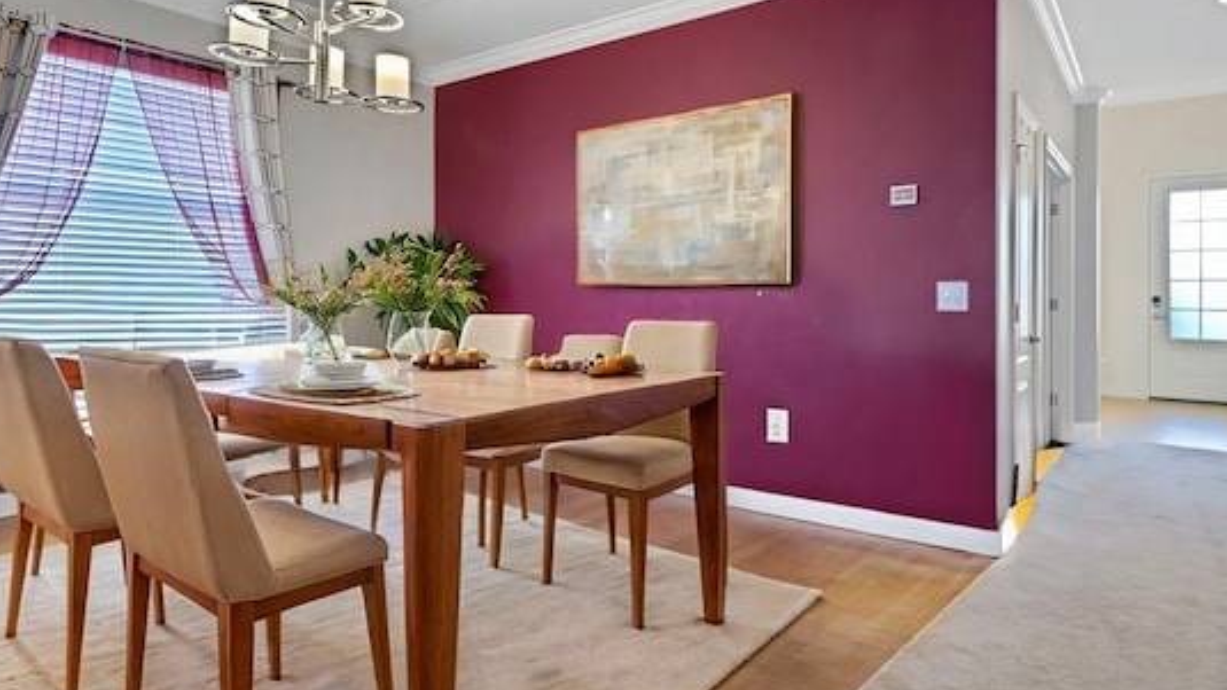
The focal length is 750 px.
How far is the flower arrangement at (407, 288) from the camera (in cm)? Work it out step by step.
Opposite edges: (347, 279), (482, 279)
True span ≈ 35.5 cm
Span in pixels = 482 − 347 = 135 px
Depth = focal length × true span ÷ span in pixels = 750 × 35.5 ÷ 135 = 197.2 cm
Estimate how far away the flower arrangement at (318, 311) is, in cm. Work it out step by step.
Opposite edges: (320, 267), (319, 358)
True span ≈ 21.9 cm
Span in pixels = √((320 − 319)² + (358 − 267)²) = 91 px
Depth = focal length × true span ÷ span in pixels = 750 × 21.9 ÷ 91 = 180.5 cm
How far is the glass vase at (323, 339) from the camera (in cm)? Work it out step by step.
Opposite edges: (302, 351), (350, 351)
True span ≈ 11.8 cm
Span in pixels = 350 − 302 = 48 px
Depth = focal length × true span ÷ span in pixels = 750 × 11.8 ÷ 48 = 184.4 cm
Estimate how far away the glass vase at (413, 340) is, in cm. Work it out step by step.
Opposite edges: (407, 311), (407, 362)
True span ≈ 14.5 cm
Span in pixels = 362 − 311 = 51 px
Depth = focal length × true span ÷ span in pixels = 750 × 14.5 ÷ 51 = 213.2 cm
